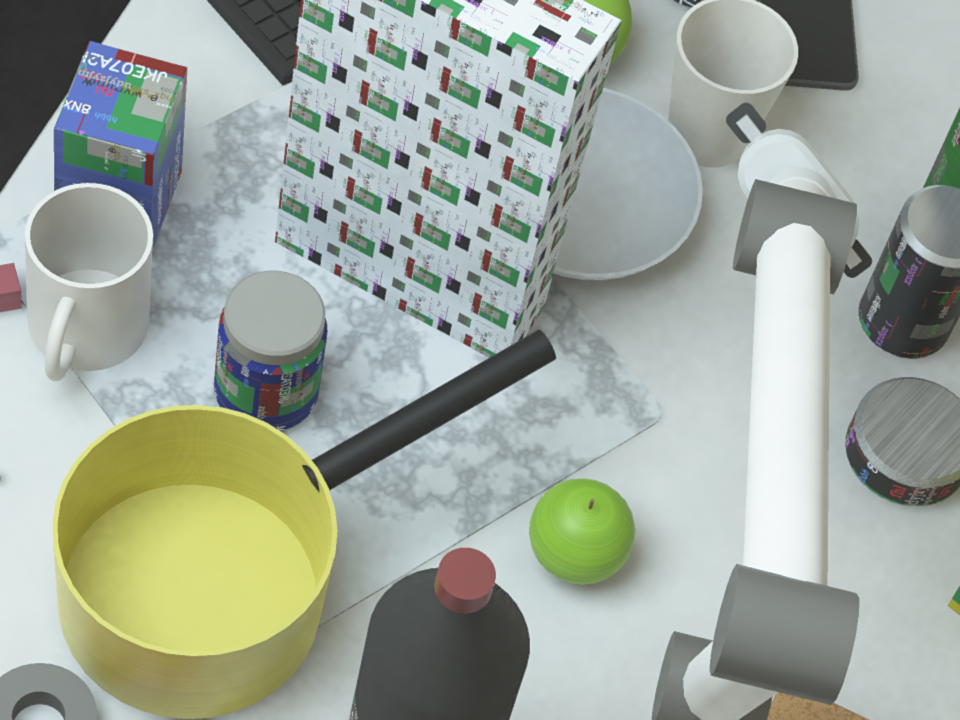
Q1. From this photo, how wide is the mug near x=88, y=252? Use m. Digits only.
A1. 0.08

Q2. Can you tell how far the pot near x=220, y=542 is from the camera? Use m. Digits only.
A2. 1.71

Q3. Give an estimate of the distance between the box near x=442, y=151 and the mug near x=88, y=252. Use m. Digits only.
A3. 0.27

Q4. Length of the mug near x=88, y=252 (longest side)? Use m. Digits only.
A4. 0.13

